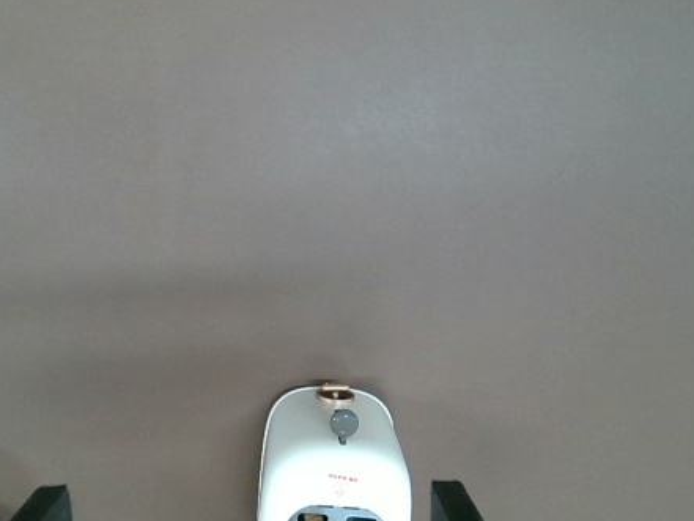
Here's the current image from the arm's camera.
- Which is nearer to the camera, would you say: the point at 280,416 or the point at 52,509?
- the point at 52,509
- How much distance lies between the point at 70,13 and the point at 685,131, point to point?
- about 63.1cm
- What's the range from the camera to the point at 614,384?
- about 67.6cm
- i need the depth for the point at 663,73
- about 63.5cm
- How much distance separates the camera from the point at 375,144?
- about 62.7cm
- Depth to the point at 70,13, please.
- about 59.1cm
